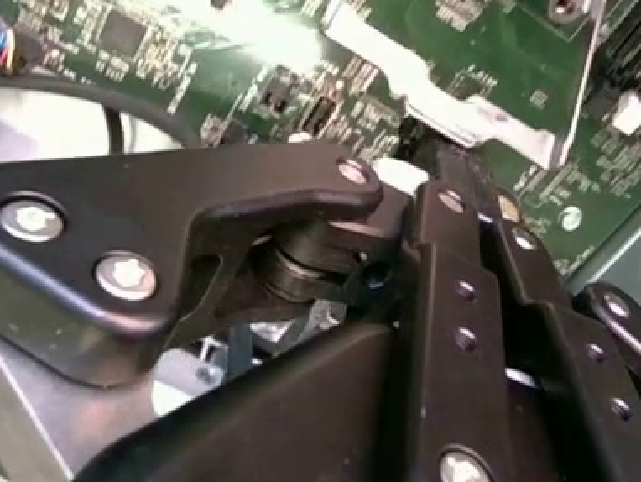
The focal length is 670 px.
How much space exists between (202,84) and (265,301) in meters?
0.11

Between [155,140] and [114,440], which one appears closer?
[114,440]

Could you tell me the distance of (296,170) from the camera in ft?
0.36

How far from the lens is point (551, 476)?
0.265ft

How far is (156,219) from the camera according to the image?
86 millimetres

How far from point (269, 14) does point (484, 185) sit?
0.08 m

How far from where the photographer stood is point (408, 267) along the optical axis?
10.4 cm

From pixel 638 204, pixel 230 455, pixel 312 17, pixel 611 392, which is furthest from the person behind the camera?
pixel 638 204

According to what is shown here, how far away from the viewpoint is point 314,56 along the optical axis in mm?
192

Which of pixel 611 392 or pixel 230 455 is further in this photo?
pixel 611 392

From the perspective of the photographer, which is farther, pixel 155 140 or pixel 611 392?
pixel 155 140

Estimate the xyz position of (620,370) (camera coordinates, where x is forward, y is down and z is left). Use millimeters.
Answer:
(94, 19, -44)

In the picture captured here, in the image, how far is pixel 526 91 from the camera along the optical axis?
0.628 ft

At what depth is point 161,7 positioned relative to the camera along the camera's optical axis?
189mm

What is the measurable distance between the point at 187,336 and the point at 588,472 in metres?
0.06

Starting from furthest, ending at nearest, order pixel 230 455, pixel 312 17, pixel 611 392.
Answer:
pixel 312 17
pixel 611 392
pixel 230 455

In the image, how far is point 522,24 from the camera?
0.592ft

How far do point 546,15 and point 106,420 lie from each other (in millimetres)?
158

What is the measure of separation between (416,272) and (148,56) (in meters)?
0.13

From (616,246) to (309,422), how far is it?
171 mm

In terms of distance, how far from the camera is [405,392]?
7.6 cm

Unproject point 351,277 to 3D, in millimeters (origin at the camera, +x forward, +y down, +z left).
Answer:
(118, 6, -6)

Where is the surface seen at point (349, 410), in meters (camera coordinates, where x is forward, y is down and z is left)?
(0.078, 0.020, -0.004)
